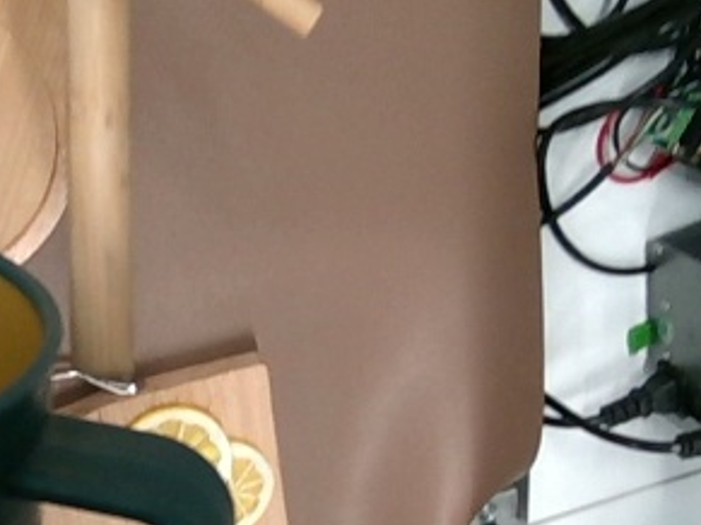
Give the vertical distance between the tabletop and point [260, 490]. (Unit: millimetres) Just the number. 22
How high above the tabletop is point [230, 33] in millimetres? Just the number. 0
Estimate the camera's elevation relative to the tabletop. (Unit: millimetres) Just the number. 405
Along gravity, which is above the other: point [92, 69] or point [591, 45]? point [92, 69]
